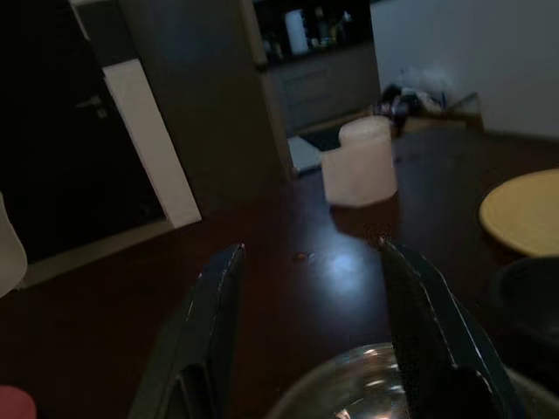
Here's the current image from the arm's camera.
What's the camera's distance to the surface at [228, 308]? Answer in a sentence.
Answer: Seen from the camera, the surface at [228, 308] lies at a depth of 8.3 cm.
Does the surface at [307, 405] lie farther from the camera than the surface at [357, 287]? Yes or no?
Answer: No
How far back from the lens is the surface at [232, 268]? Answer in a sentence.
Answer: The image puts the surface at [232, 268] at a depth of 9.5 cm.
